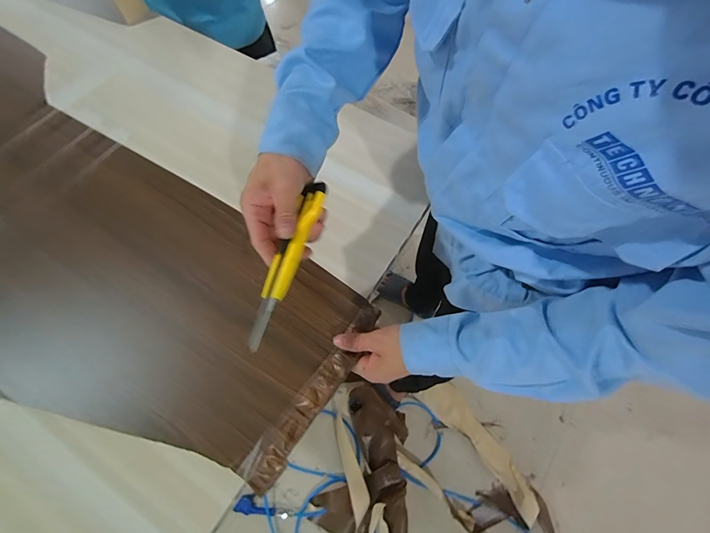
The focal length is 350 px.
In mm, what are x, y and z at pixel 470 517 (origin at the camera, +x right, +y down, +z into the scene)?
(335, 726, 1004)

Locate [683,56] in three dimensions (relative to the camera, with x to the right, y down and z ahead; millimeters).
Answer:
(138, -88, 146)

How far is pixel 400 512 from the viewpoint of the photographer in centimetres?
100.5

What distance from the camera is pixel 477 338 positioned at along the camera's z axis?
0.358 meters

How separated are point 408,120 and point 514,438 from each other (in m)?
1.426

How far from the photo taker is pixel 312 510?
1.009 metres

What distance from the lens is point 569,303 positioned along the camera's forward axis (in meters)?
0.349

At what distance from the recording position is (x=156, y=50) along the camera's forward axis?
67.7cm

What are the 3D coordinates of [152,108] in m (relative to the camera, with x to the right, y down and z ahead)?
(-0.361, -0.282, 0.620)

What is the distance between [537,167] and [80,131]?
2.320 feet

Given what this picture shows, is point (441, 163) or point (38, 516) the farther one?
point (38, 516)

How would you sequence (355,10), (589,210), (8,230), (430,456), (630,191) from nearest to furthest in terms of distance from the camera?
(630,191) → (589,210) → (355,10) → (8,230) → (430,456)

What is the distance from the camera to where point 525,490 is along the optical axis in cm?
102.0

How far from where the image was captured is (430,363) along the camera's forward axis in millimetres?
378

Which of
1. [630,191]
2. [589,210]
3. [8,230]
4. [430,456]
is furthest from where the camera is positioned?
[430,456]

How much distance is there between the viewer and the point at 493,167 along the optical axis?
11.53 inches

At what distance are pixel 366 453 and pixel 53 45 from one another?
123.0cm

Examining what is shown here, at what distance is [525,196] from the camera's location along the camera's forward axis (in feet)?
0.800

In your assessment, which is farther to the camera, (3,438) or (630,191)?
(3,438)

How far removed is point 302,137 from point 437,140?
14.7cm

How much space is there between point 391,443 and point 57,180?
101.9 cm

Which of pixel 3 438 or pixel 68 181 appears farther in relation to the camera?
pixel 3 438

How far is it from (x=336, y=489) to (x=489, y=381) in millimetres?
873
